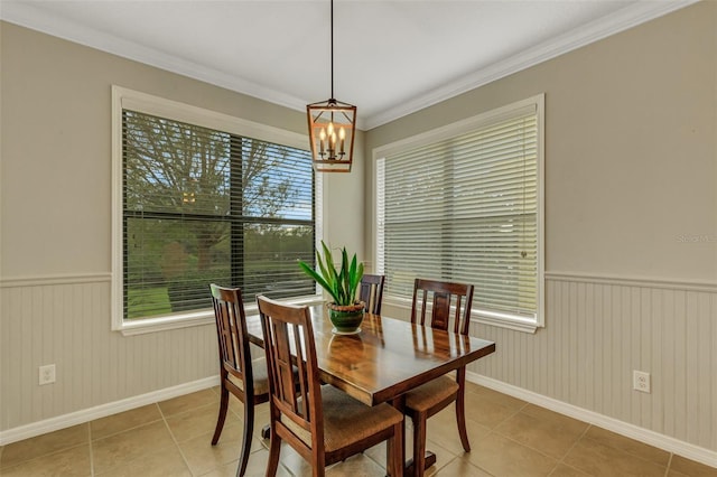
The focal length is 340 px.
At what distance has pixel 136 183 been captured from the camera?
2.67m

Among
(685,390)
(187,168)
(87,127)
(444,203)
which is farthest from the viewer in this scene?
(444,203)

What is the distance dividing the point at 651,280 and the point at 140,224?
11.8ft

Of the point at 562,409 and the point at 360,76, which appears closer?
the point at 562,409

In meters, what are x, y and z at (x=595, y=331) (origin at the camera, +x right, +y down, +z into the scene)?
(1.64, 0.65, 2.39)

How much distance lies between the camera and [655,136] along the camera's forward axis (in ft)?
7.05

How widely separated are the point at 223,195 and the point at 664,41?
11.0 feet

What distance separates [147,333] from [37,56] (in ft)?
6.69

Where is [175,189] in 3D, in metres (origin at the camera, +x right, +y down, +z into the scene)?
(-1.51, -0.40, 2.85)

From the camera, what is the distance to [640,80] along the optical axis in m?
2.21

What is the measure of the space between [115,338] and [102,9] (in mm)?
2243

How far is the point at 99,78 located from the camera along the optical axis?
97.7 inches

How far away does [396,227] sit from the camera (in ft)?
12.9

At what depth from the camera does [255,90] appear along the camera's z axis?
325cm

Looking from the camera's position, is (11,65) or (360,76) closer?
(11,65)

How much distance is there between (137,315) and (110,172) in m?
1.10

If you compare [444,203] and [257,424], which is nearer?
[257,424]

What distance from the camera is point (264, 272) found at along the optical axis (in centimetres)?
341

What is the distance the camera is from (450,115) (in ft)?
10.8

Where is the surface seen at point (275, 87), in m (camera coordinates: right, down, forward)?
(-0.80, -1.44, 3.30)

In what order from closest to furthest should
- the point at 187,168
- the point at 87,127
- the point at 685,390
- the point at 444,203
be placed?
1. the point at 685,390
2. the point at 87,127
3. the point at 187,168
4. the point at 444,203

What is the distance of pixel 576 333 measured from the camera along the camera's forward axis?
8.13ft

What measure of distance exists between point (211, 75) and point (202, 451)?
2.86 meters
